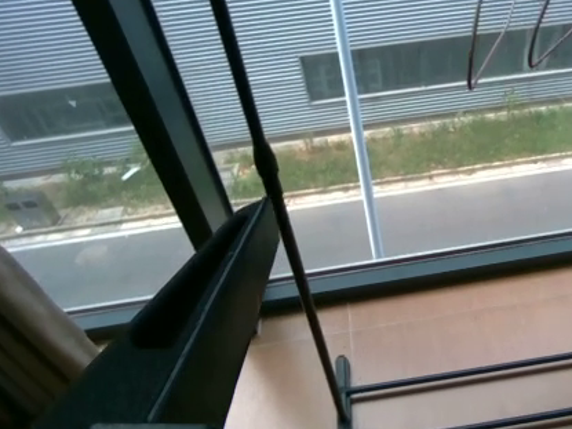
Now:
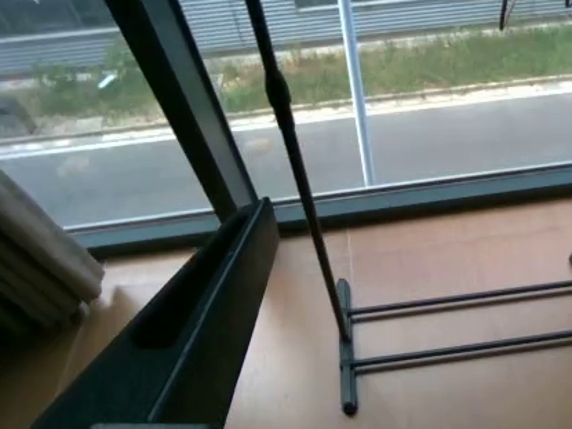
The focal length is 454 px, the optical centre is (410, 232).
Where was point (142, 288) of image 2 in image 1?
hidden
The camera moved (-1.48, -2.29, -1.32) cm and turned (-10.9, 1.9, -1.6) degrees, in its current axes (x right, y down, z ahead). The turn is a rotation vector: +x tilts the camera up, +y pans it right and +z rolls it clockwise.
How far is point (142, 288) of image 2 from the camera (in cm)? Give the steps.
In image 1: hidden, so can't triangulate
Depth ≈ 152.4 cm
